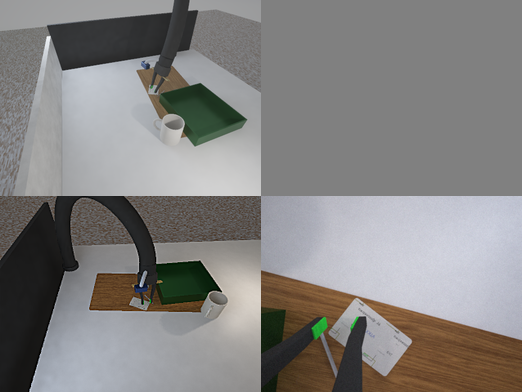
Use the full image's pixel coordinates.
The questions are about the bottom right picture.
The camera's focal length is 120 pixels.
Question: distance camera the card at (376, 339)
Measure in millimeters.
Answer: approximately 142mm

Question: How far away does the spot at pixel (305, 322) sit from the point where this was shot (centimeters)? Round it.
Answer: approximately 14cm

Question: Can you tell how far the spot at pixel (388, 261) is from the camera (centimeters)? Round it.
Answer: approximately 15cm

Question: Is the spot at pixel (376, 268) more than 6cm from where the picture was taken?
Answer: yes

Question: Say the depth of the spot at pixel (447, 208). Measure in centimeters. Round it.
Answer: approximately 15cm

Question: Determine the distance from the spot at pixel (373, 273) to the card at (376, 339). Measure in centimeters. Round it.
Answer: approximately 8cm

